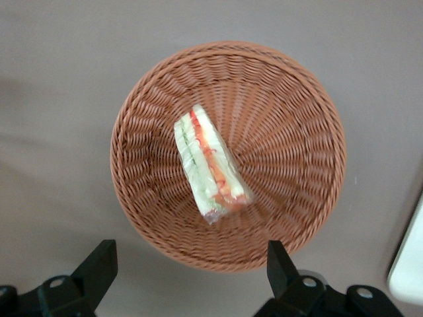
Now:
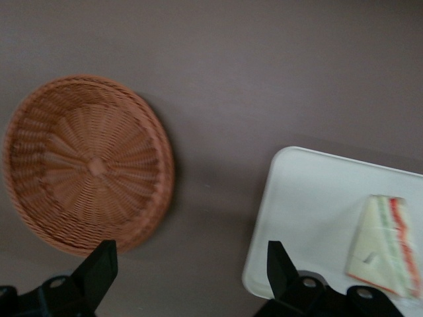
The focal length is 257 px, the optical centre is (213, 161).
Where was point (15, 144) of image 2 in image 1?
[127, 136]
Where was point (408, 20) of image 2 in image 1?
out of view
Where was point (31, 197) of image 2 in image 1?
[143, 203]
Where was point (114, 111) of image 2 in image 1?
[254, 91]
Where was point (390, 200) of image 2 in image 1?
out of view
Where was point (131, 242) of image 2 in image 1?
hidden
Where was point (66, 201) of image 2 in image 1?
[181, 204]
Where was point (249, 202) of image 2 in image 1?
[405, 197]
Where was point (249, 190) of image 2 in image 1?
[406, 184]
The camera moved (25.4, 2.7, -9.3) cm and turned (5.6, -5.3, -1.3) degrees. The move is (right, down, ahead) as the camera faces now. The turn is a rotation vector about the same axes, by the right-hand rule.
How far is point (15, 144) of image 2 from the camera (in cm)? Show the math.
In image 1: (127, 136)
Lens distortion: small
Without the rotation = (127, 136) rotated by (-5.6, 5.3, 1.3) degrees = (153, 160)
Disparity in x = 153 − 15 = 138 px
Pixels from centre = 153 − 213 = -60 px
Depth = (focal length × move right − pixels from centre × move ahead) / disparity = (257 × 25.4 − (-60) × (-9.3)) / 138 = (6527.8 − 558) / 138 = 5969.8 / 138 = 43.3 cm
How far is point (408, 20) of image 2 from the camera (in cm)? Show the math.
In image 1: out of view, so can't triangulate
Depth by eye ≈ 37.4 cm
